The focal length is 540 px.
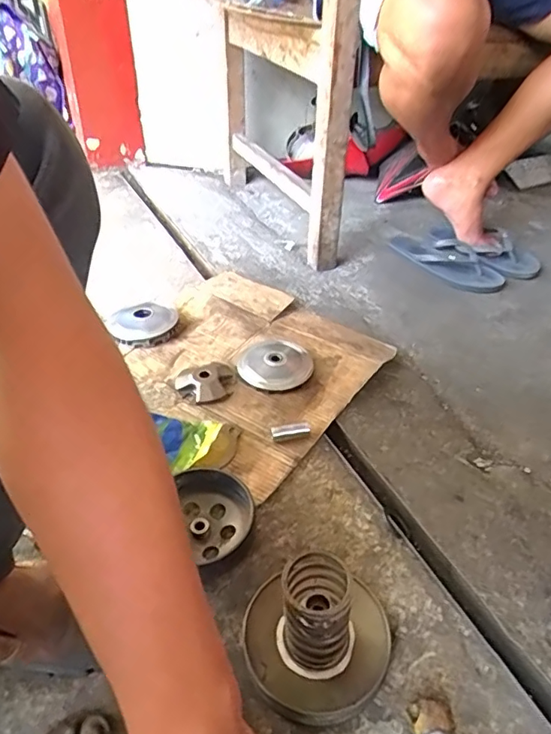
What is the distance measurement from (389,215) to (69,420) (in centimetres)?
138.7

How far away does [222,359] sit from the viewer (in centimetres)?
87.1

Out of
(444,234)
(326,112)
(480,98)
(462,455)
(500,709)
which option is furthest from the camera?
(480,98)

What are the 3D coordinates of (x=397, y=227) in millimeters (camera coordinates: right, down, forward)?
(330, -377, 1472)

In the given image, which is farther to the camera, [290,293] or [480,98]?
[480,98]

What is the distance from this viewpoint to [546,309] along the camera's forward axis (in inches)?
43.17

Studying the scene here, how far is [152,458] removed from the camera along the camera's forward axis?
0.880 feet

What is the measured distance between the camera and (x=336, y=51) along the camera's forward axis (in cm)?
100.7

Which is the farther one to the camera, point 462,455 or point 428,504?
point 462,455

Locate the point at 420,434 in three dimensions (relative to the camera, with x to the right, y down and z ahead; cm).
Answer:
(20.9, 9.8, 78.2)

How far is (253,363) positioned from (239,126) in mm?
1012

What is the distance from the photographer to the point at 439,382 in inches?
36.37

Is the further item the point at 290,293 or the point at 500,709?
the point at 290,293

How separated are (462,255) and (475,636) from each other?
913mm

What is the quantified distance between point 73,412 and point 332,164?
101.7cm

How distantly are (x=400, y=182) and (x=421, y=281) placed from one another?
0.466m

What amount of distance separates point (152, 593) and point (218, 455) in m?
0.475

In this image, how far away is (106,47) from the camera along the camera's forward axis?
1438 millimetres

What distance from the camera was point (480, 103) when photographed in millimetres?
1652

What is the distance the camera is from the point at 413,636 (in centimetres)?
53.8

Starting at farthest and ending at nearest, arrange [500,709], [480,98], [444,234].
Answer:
[480,98] > [444,234] > [500,709]

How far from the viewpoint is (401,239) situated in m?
1.358

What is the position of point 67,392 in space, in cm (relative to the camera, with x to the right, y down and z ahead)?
(-9.5, 1.1, 24.8)
